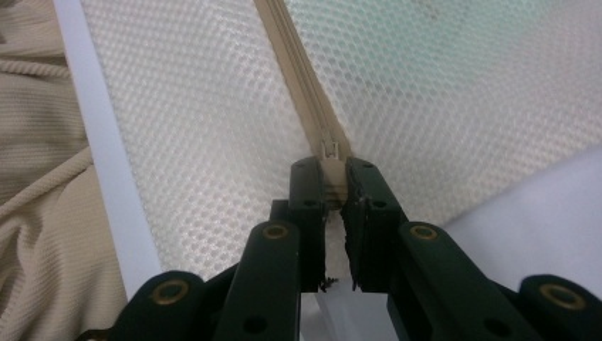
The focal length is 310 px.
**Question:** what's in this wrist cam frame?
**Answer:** Black gripper jaws are at the end of a beige zipper lying over white mesh fabric, with ribbed beige cloth off to the left.

**Question:** How far off is the beige garment at pixel (34, 176) from whoever took this picture? (in millimetres) A rough figure will do.
**Answer:** 215 millimetres

